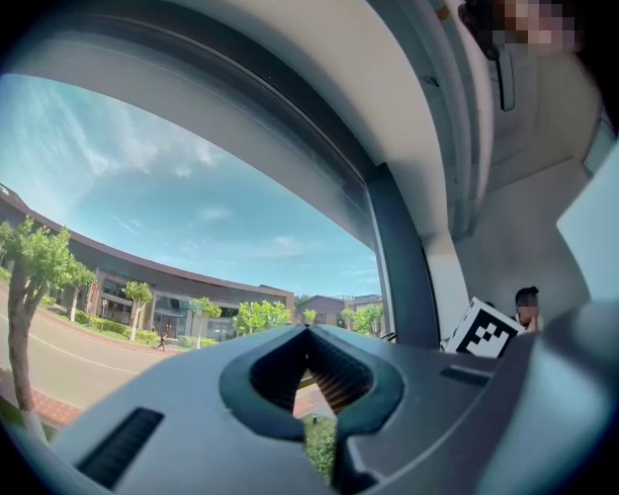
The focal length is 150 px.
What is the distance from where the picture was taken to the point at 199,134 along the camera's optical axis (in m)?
0.331

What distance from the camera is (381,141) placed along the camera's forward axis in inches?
19.58

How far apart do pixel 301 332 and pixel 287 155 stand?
581 mm

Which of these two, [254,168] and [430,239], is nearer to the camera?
[254,168]

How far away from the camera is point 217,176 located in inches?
14.33

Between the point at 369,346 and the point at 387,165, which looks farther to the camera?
the point at 387,165

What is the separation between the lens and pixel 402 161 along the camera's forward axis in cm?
56.6

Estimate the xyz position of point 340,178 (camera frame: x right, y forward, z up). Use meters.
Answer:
(0.134, 0.626, 0.299)

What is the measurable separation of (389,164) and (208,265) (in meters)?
0.772

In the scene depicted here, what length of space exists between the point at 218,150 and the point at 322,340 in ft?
1.717

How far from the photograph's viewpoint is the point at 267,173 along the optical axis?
0.459 meters

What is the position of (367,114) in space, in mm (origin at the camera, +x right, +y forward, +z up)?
(201, 413, 456)

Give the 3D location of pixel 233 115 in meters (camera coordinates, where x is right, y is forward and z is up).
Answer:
(-0.251, 0.385, 0.442)

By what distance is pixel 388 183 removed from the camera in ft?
1.927

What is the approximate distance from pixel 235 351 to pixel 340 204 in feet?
2.072

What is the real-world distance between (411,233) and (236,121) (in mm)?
705

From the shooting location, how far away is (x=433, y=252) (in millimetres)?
1056

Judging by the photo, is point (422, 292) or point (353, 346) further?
point (422, 292)

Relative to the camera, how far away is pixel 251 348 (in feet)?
0.216

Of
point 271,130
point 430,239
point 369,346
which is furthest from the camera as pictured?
point 430,239

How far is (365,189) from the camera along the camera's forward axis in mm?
636

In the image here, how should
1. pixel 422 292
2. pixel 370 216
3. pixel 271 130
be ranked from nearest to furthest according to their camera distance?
pixel 422 292, pixel 271 130, pixel 370 216

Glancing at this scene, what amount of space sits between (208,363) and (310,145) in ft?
1.990
